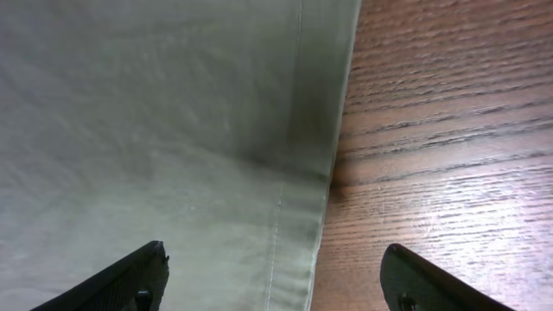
> Check whether the end effector's approach axis comes within 1.4 inches of the stitched hem located at (285, 173). Return a boolean.
true
> Estimate how far from the lens the stitched hem located at (285, 173) is. (in inches) No need to be exact.
5 inches
